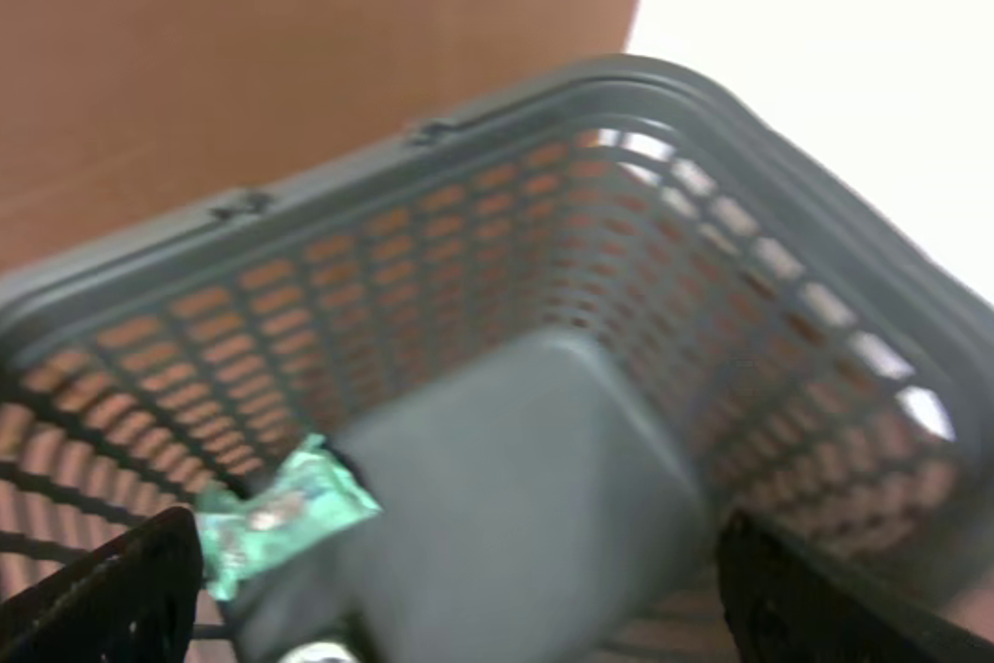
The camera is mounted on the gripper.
If the camera had to face the green packet at 313,503 squarely, which way would it rotate, left or right?
left
Suppose the robot wants the green packet at 313,503 to leave its view as fast as possible. Should it rotate the camera left or right?
right
